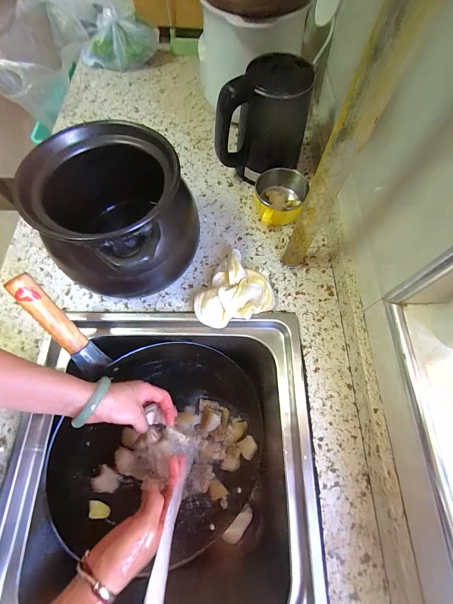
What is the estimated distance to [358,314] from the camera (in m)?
0.39

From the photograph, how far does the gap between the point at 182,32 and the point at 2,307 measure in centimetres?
81.2

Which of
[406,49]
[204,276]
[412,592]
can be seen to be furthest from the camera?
[204,276]

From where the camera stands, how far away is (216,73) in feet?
2.01

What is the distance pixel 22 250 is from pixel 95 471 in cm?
40.5

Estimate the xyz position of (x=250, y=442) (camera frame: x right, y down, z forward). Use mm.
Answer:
(46, 273, 516)

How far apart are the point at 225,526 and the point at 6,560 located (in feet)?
1.03

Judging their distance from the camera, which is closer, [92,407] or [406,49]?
[406,49]

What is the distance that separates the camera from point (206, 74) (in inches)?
24.69

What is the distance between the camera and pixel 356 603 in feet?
0.99

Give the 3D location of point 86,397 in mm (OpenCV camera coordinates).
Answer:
(-173, 118, 328)

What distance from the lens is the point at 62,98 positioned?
61.0 centimetres

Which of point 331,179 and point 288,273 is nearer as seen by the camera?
point 331,179

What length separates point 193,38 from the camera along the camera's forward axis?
69.6cm

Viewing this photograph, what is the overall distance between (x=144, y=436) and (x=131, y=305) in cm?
20.7

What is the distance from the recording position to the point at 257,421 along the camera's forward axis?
52.2 centimetres

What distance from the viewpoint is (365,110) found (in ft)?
0.70

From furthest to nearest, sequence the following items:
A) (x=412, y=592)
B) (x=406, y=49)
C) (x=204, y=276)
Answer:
(x=204, y=276), (x=412, y=592), (x=406, y=49)

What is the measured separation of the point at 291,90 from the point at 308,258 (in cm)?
25.5

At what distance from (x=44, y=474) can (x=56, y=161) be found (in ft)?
1.41

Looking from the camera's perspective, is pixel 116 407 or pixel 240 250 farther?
pixel 240 250

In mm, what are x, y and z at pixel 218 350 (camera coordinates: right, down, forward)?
(-14, 89, 489)

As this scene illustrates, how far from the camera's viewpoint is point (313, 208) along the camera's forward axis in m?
0.33
